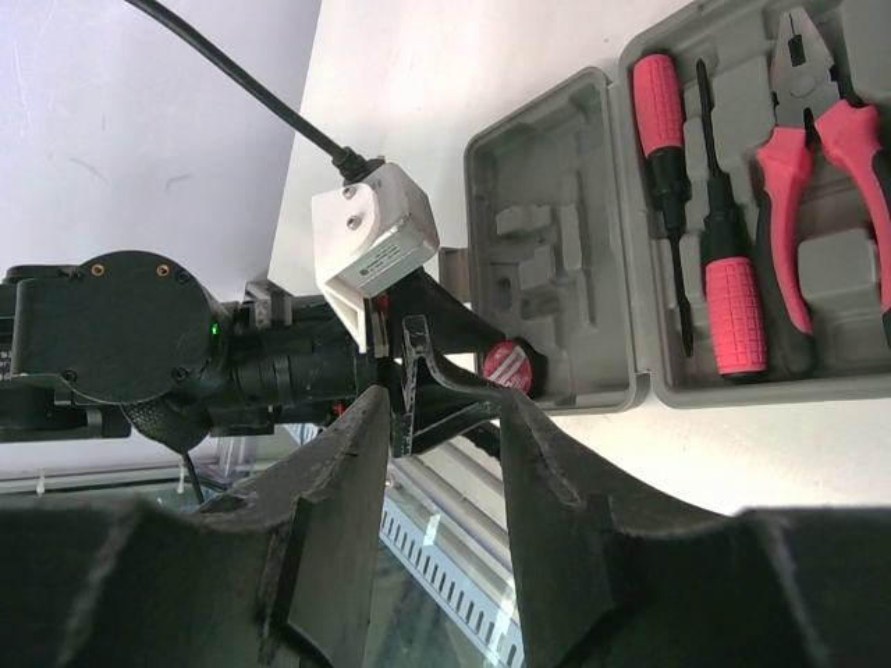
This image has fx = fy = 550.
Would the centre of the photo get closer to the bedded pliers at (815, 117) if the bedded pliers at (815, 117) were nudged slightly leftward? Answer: Yes.
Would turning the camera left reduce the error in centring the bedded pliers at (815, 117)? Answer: No.
